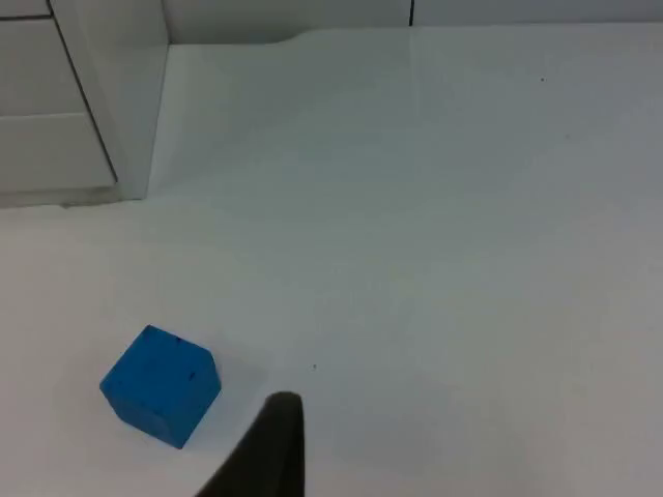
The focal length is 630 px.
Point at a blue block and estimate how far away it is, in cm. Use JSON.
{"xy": [162, 385], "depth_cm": 38.1}
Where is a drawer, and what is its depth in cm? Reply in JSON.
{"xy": [49, 152], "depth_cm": 49.7}
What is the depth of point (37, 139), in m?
0.487
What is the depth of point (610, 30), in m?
0.698
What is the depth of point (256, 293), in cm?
48.5
